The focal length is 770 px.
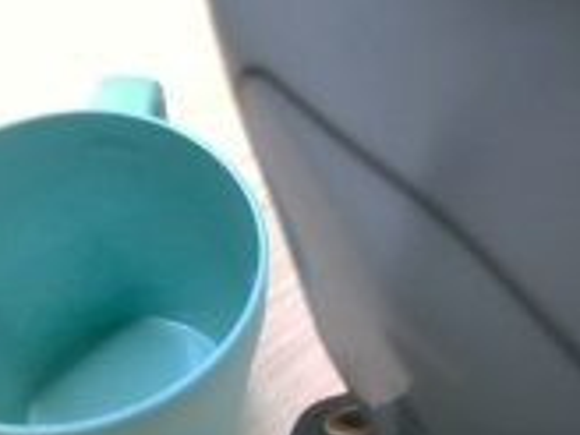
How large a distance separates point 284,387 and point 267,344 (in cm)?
1.8

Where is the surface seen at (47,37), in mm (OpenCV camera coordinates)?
(-104, -79, 371)

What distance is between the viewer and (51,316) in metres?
0.258

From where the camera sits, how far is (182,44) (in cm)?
37.4

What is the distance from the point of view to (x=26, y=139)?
0.212m

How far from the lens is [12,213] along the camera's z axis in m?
0.224

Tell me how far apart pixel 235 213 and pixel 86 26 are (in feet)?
0.664

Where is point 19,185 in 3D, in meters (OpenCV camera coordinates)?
(-0.069, -0.008, 0.220)

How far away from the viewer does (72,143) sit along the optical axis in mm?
217

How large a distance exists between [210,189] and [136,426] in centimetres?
7.0

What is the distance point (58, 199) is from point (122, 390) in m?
0.075

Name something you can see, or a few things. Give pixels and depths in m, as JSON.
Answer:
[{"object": "cup", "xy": [61, 305], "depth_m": 0.258}]

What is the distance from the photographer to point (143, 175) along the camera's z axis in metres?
0.226

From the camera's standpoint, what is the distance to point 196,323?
0.277 meters

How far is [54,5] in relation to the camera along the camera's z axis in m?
0.383

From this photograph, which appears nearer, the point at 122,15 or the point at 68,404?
the point at 68,404
